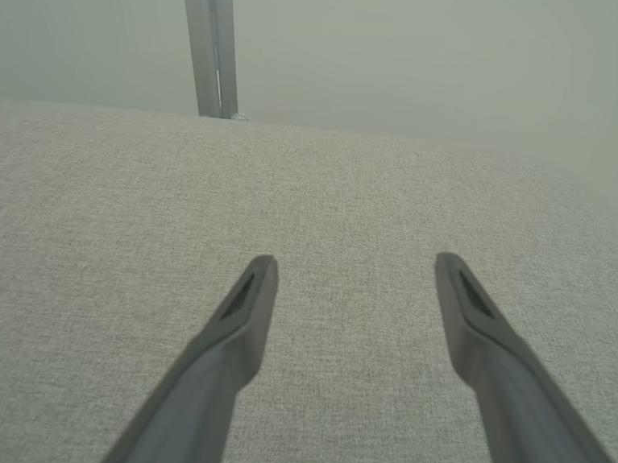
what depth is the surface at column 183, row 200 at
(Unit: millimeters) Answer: Roughly 288 mm
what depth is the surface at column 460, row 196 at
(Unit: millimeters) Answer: Roughly 326 mm
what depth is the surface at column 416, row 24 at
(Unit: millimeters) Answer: Roughly 588 mm
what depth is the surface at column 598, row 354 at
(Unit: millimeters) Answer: Roughly 211 mm
